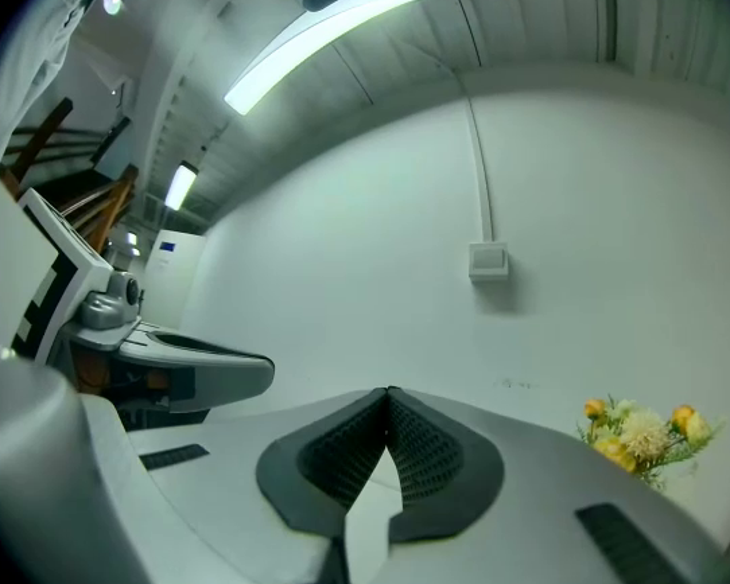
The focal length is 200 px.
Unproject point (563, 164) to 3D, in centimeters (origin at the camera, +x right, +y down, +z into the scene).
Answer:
(57.2, -37.3, 36.7)

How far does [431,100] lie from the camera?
2.498 ft

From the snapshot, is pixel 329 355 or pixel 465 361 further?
pixel 329 355

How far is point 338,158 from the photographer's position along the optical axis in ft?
3.288

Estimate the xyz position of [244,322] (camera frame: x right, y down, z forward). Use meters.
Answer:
(-0.651, 0.165, 1.033)

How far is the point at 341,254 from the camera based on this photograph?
2.413 ft

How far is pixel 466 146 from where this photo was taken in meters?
0.570

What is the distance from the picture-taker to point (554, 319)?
325 mm

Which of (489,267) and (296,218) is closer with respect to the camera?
(489,267)

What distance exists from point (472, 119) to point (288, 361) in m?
1.199

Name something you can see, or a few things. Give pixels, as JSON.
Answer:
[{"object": "flowers", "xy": [639, 433]}]

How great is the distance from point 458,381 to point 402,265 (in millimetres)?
342

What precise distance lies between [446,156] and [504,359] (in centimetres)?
67.9

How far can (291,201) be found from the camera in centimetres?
113.3

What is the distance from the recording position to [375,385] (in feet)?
1.706

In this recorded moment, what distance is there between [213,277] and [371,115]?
1.771 m

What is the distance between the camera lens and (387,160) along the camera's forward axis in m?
0.771

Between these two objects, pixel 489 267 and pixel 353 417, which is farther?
pixel 489 267
